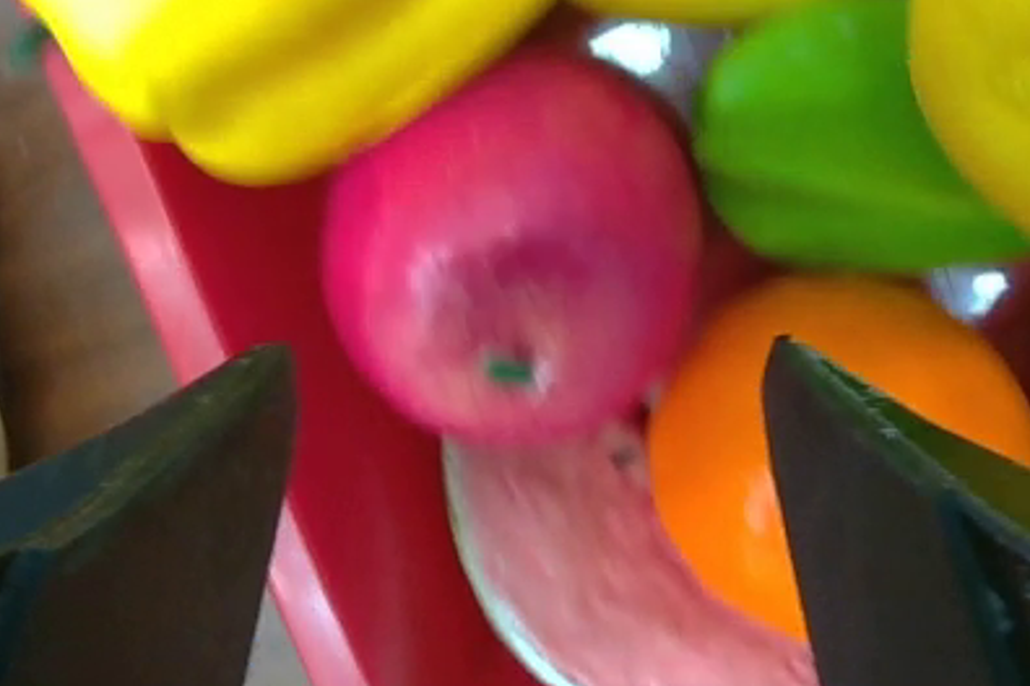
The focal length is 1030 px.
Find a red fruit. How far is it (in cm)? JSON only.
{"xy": [511, 245], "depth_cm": 17.7}
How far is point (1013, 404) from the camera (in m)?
0.19
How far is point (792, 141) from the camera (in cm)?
19.2
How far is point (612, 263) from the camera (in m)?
0.18
